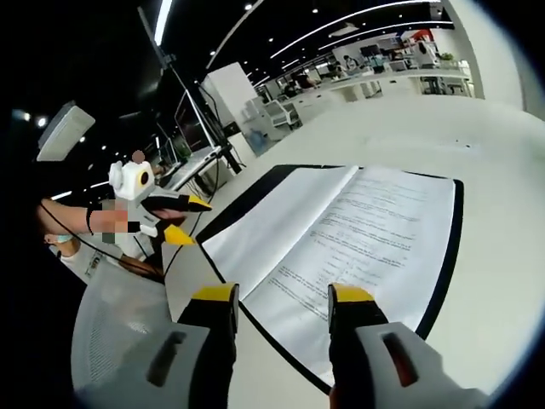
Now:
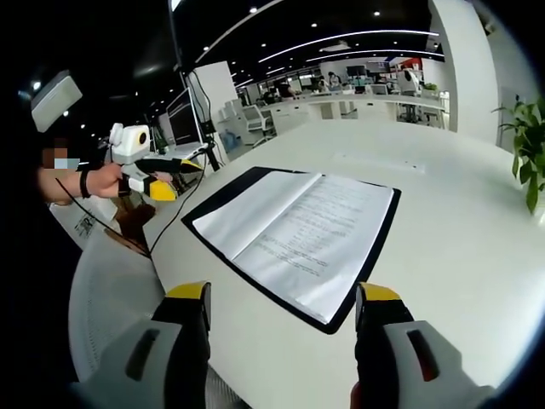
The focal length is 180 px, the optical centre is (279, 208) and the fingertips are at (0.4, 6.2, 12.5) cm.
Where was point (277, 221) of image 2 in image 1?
[301, 243]
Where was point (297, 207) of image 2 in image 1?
[329, 220]
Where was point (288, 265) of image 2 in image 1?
[314, 318]
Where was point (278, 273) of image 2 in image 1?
[301, 329]
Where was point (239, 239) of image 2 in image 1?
[253, 270]
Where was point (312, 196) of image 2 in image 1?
[348, 201]
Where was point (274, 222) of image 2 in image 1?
[297, 246]
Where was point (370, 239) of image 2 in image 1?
[436, 266]
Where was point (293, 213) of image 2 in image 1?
[323, 230]
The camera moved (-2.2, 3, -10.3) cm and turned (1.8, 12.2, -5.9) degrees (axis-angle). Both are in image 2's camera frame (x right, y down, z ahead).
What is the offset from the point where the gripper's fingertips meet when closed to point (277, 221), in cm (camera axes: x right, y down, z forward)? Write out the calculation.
In image 1: (301, 243)
Lens distortion: small
With the camera's turn undone = (301, 243) rotated by (-1.8, -12.2, 5.9) degrees = (259, 249)
Shift in y = 249 - 221 = 28 px
Pixels from centre = 249 - 208 = 41 px
Depth = (focal length × move down - pixels from centre × move ahead) / shift = (180 × 3 - 41 × (-10.3)) / 28 = (540 - (-422.3)) / 28 = 962.3 / 28 = 34.4 cm
Right of the camera = (x - centre x) × depth / focal length = (277 - 279) × 34.4 / 180 = -0.4 cm
Down from the camera = (y - centre y) × depth / focal length = (221 - 208) × 34.4 / 180 = 2.5 cm
From the fingertips = (right, down, depth) - fingertips = (-0.4, 2.5, 34.4) - (0.4, 6.2, 12.5) = (-0.8, -3.7, 21.9) cm
Would the fingertips close on that exact spot? no
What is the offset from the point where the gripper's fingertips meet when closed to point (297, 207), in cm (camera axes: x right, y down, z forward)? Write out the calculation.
In image 1: (329, 220)
Lens distortion: small
With the camera's turn undone = (329, 220) rotated by (-1.8, -12.2, 5.9) degrees = (288, 228)
Shift in y = 228 - 207 = 21 px
Pixels from centre = 228 - 208 = 20 px
Depth = (focal length × move down - pixels from centre × move ahead) / shift = (180 × 3 - 20 × (-10.3)) / 21 = (540 - (-206)) / 21 = 746 / 21 = 35.5 cm
Right of the camera = (x - centre x) × depth / focal length = (297 - 279) × 35.5 / 180 = 3.5 cm
Down from the camera = (y - centre y) × depth / focal length = (207 - 208) × 35.5 / 180 = -0.2 cm
From the fingertips = (right, down, depth) - fingertips = (3.5, -0.2, 35.5) - (0.4, 6.2, 12.5) = (3.1, -6.4, 23.0) cm
Would the fingertips close on that exact spot? no
